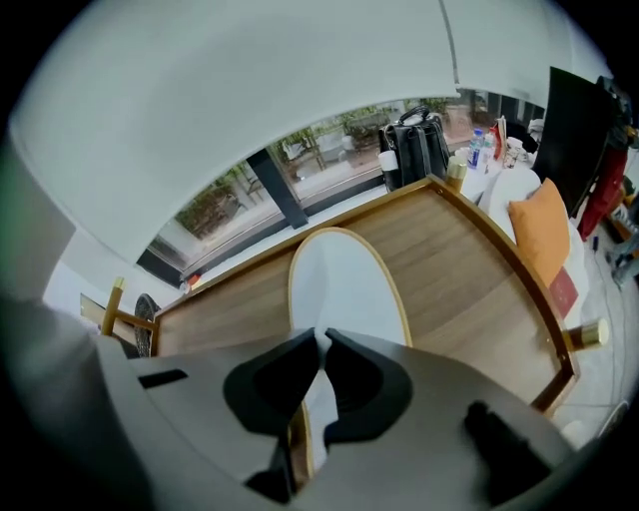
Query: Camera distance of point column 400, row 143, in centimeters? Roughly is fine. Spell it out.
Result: Forty centimetres
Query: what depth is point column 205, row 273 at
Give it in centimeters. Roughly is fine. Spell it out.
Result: Seventy-nine centimetres
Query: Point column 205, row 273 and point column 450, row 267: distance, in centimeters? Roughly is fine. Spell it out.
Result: One hundred nine centimetres
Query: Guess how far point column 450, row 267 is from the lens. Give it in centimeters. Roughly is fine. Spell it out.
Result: Thirteen centimetres
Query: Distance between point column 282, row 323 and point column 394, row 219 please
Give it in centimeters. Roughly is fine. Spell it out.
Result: Nineteen centimetres
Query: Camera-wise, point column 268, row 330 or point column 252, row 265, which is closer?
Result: Point column 268, row 330
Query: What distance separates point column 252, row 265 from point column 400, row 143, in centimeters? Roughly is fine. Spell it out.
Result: Fifty-seven centimetres
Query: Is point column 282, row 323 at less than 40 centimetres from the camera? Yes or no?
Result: Yes
